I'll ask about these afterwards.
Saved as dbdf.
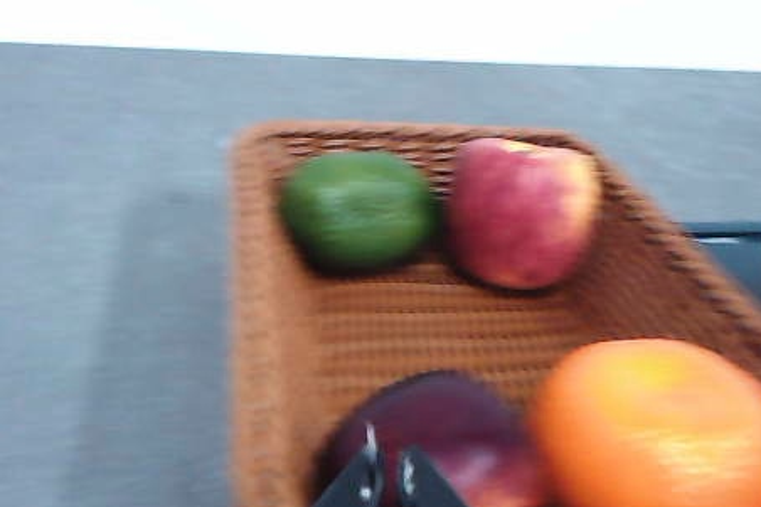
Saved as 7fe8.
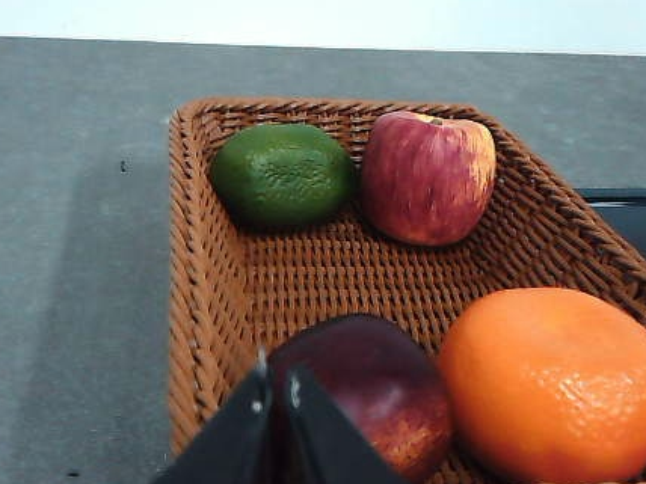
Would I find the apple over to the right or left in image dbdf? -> Right.
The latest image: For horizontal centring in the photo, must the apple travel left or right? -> Left.
